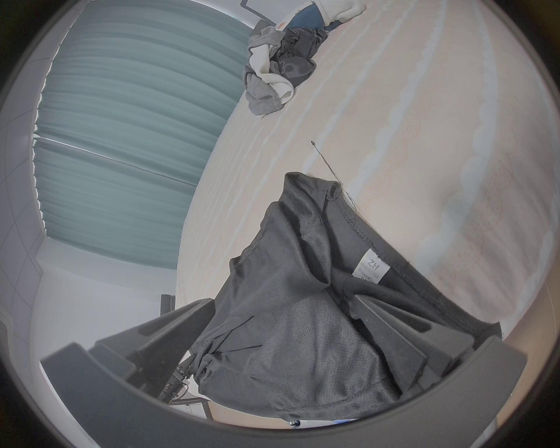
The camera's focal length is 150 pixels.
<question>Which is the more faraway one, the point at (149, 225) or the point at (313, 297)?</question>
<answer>point at (149, 225)</answer>
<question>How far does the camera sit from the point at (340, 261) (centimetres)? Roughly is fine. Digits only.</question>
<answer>11</answer>
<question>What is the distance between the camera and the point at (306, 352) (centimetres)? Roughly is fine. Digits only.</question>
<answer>10</answer>
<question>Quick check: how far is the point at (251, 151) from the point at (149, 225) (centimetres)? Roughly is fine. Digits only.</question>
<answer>208</answer>
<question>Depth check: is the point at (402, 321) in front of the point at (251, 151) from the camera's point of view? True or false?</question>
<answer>True.</answer>
